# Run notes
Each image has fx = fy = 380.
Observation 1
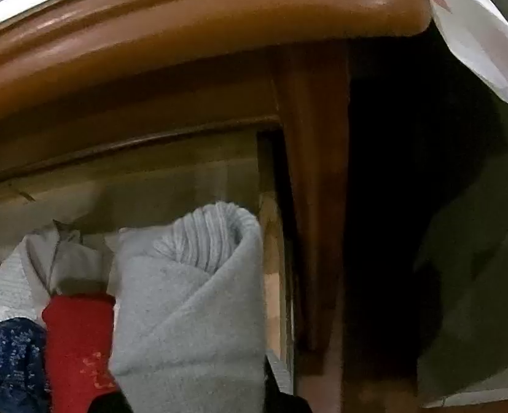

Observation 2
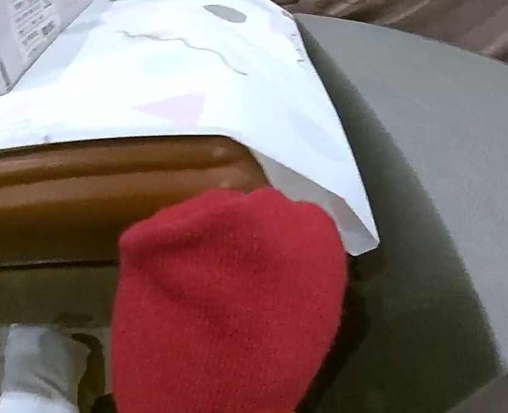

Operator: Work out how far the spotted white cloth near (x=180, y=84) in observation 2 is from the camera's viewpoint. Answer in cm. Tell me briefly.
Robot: 13.3 cm, roughly.
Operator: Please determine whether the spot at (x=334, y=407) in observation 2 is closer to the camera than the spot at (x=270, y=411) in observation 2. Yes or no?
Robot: no
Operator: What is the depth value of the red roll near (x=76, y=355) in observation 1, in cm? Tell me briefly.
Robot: 20.3 cm, roughly.
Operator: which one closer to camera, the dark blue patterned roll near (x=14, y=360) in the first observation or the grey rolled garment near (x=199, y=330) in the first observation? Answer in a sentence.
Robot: That's the grey rolled garment.
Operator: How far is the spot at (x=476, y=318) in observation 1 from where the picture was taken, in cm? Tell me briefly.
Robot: Depth: 21.8 cm.
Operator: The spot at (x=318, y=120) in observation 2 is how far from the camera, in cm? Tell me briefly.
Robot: 17.5 cm, roughly.
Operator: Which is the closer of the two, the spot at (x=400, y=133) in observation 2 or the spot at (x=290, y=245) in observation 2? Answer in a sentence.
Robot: It looks like the spot at (x=290, y=245) in observation 2 is nearer.
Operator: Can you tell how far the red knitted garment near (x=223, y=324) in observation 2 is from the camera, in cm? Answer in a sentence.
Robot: I'd estimate 7.3 cm.
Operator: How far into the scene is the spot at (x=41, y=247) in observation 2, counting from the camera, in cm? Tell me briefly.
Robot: Depth: 11.8 cm.
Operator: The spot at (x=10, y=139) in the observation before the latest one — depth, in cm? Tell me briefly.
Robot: About 15.3 cm from the camera.
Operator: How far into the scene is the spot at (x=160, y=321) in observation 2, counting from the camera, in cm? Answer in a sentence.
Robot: It's about 7.4 cm away.
